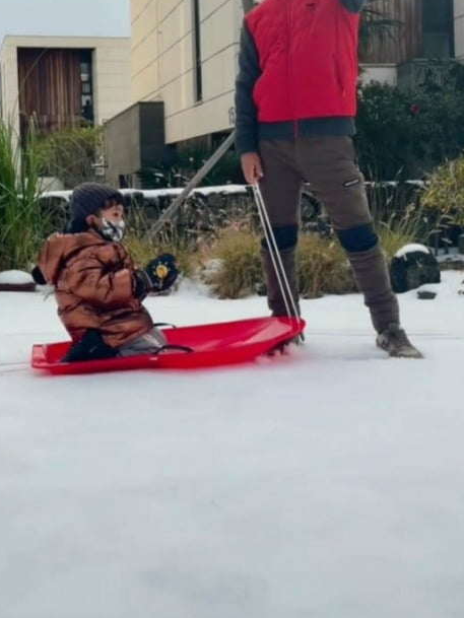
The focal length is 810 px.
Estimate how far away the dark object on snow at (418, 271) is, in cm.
437.1
